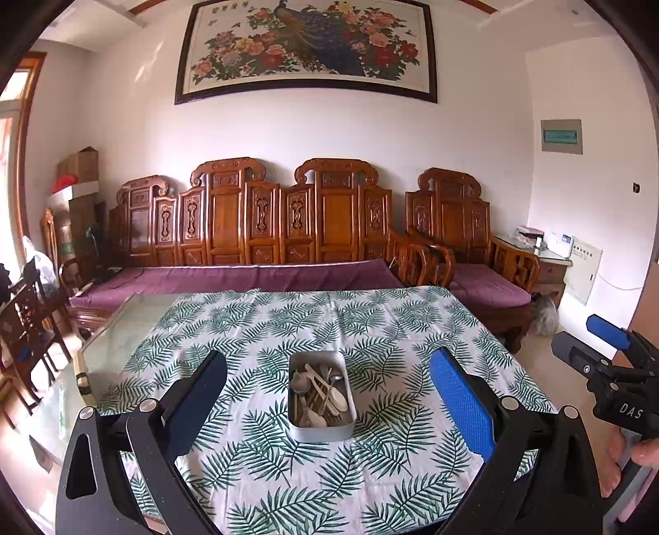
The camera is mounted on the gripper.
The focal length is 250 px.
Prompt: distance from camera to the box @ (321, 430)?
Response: Around 0.38 metres.

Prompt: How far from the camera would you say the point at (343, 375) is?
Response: Around 0.54 metres.

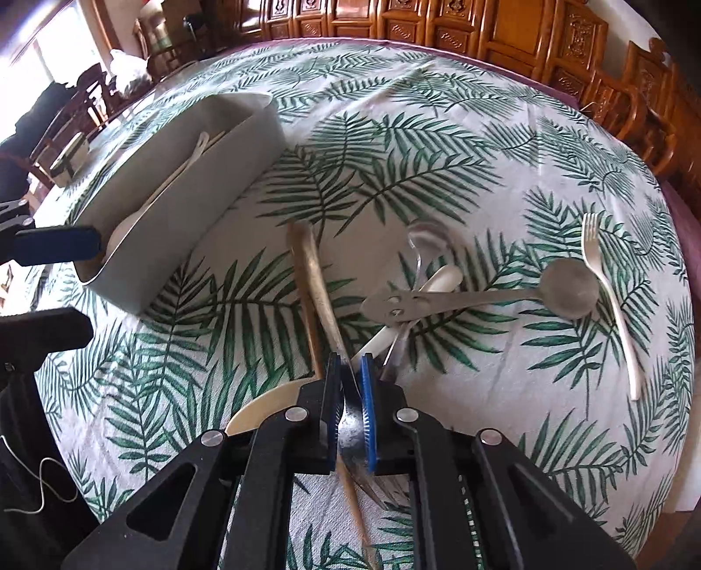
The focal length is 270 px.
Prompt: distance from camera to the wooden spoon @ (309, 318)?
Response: Around 0.15 metres.

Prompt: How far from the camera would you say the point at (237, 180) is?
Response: Around 0.18 metres.

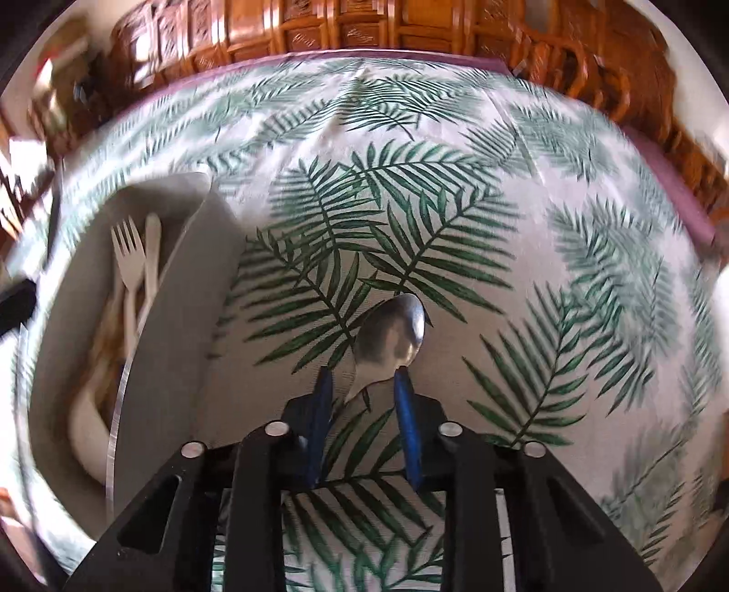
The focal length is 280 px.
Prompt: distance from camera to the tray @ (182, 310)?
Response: Around 0.11 metres.

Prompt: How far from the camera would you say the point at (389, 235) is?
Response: Around 0.17 metres.

